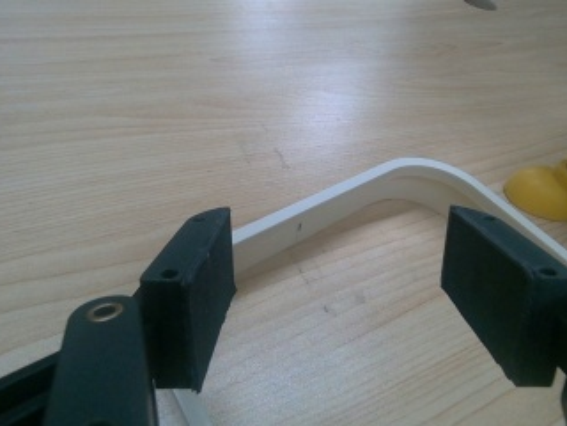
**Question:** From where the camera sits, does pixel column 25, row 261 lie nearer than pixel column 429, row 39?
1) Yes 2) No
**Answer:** 1

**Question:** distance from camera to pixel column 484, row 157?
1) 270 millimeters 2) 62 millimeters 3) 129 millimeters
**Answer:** 1

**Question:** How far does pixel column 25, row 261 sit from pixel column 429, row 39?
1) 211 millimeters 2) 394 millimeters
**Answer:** 2

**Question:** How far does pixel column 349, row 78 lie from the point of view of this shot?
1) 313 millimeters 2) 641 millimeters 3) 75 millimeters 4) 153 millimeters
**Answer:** 1

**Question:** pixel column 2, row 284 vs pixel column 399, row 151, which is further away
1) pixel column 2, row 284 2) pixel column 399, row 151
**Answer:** 2

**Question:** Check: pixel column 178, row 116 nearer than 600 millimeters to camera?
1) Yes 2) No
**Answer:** 1

